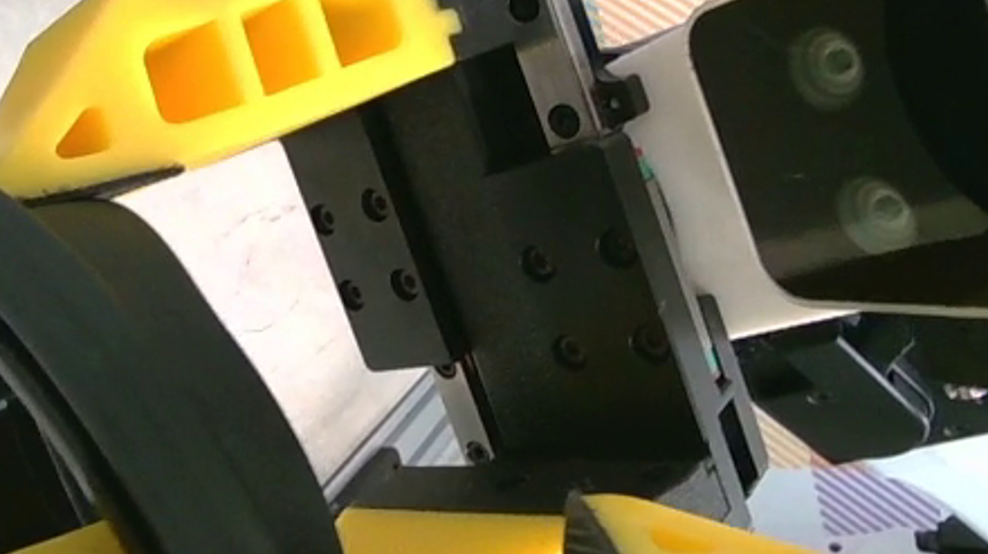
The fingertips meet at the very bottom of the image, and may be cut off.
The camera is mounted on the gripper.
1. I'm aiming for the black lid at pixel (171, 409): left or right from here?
left
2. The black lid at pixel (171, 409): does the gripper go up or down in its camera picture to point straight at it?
up
